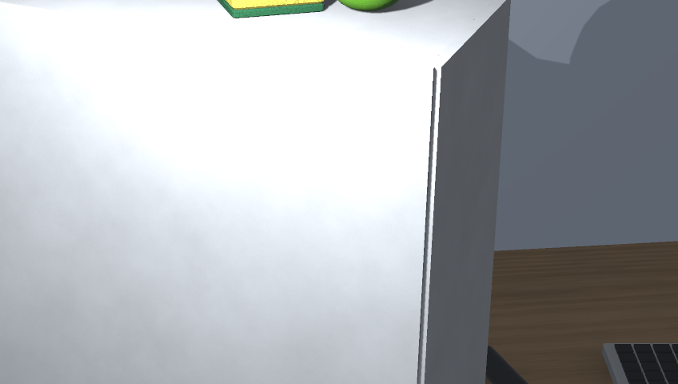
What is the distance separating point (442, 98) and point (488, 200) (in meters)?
0.19

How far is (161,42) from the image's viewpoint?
4.804 feet

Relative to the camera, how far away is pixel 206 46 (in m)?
1.45

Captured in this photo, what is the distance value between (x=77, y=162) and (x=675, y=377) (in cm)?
71.8

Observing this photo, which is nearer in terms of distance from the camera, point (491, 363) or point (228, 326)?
point (228, 326)

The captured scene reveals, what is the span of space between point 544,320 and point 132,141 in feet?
2.43

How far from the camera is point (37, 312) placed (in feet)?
5.21

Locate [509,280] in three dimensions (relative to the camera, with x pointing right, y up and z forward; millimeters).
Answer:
(181, -93, 2213)

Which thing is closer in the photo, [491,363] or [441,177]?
[441,177]

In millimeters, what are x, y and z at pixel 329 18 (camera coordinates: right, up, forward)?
(-7, 124, 1489)

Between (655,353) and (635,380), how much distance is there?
0.07m

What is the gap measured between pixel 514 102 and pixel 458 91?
38.77 inches

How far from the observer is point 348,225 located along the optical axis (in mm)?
1466

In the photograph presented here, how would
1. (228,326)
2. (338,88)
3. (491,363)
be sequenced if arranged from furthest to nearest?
(491,363), (228,326), (338,88)

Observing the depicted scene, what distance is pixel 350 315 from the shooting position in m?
1.49

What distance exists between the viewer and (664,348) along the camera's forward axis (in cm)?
204.4

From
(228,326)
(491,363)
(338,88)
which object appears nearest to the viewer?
(338,88)

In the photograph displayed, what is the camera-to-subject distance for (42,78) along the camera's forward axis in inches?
59.42

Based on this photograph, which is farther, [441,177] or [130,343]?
[130,343]

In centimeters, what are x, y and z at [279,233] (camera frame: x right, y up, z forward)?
(-4.2, -2.9, 148.8)

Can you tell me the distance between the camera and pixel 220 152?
1.48 metres

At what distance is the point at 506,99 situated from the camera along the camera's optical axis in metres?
2.43

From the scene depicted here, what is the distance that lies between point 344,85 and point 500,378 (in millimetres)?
616
